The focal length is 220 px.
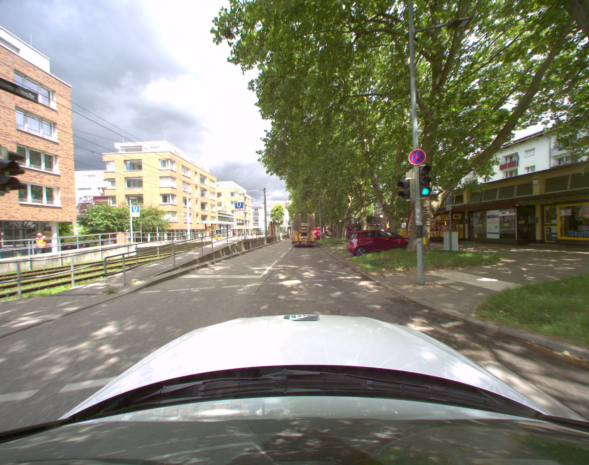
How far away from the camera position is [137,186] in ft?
122

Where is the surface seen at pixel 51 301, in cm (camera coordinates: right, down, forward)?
(-565, 159, 504)

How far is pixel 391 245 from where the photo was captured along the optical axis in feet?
40.8

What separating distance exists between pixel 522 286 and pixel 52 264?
783 inches

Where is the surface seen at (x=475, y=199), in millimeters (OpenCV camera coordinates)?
(13007, -2285, 16238)

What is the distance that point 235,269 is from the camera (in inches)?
371

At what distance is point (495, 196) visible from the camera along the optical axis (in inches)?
586

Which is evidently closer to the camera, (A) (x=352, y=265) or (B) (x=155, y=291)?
(B) (x=155, y=291)

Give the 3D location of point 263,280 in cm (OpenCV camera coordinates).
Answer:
(-113, 159, 714)

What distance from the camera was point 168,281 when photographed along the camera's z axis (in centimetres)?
712

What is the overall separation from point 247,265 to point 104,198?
46518mm

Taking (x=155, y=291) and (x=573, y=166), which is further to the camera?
(x=573, y=166)

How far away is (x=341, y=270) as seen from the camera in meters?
8.91

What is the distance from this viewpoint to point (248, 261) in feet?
39.8

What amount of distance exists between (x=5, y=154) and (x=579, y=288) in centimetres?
1034

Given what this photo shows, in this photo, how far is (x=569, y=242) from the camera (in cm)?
1053

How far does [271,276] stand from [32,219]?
22.1 m

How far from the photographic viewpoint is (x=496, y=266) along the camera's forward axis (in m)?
7.38

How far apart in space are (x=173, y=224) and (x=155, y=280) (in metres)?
32.7

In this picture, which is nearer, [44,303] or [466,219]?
[44,303]

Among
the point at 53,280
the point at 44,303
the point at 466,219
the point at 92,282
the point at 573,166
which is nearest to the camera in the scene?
the point at 44,303

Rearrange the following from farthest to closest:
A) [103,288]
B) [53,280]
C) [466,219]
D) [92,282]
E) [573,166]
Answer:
[466,219], [573,166], [53,280], [92,282], [103,288]

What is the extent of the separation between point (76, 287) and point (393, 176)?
495 inches
